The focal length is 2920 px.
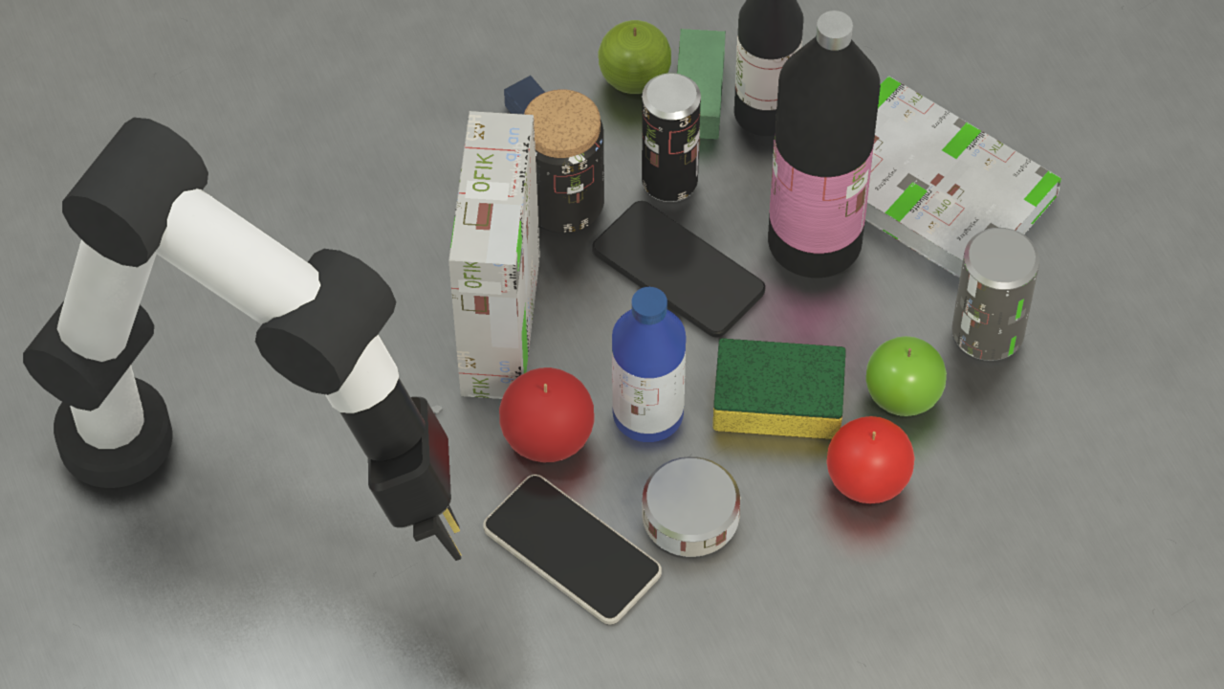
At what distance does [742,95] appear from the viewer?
2.75m

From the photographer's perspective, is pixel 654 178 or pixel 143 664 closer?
pixel 143 664

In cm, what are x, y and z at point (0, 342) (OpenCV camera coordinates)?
(-55.6, -0.2, 265.5)

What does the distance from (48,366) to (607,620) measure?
517mm

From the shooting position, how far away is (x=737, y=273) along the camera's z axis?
2683 millimetres

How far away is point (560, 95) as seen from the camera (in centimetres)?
264.4

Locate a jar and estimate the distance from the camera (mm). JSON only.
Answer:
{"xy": [568, 160], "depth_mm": 2625}

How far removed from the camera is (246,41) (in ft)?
9.34

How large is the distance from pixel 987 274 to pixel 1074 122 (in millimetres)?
310

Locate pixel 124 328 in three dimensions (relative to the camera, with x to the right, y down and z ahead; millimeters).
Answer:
(-398, -13, 2384)

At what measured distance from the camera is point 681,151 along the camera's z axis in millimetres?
2671

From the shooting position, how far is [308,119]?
279.4 cm

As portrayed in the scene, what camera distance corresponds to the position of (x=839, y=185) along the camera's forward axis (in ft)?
8.44

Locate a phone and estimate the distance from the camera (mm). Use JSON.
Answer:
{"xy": [572, 548], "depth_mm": 2525}

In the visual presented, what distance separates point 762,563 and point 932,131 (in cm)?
47.9

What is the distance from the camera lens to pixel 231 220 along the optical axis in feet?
7.27

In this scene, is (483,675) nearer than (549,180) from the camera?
Yes

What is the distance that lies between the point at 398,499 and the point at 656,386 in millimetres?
309
